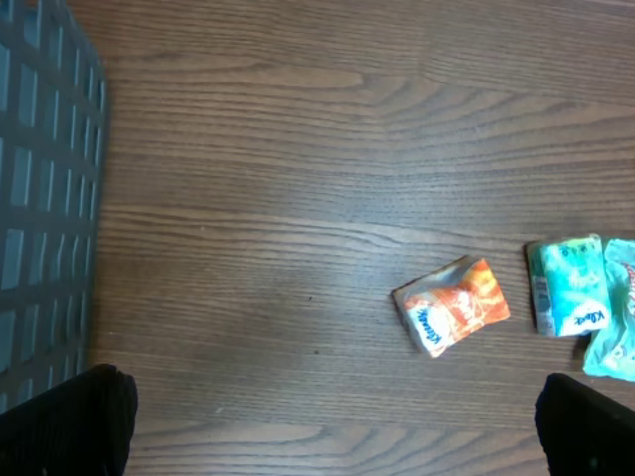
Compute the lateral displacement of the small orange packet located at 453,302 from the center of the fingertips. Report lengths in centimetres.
right by 8.9 centimetres
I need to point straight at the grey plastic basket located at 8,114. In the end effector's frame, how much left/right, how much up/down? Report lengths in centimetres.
left by 13.5 centimetres, up by 4.1 centimetres
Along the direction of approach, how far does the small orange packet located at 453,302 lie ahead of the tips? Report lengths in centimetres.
around 19.3 centimetres
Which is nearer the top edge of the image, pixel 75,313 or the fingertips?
pixel 75,313
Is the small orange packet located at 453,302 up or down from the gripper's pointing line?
down
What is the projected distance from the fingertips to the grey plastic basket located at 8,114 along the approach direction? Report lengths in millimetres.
around 112 millimetres
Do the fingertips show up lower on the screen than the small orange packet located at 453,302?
yes
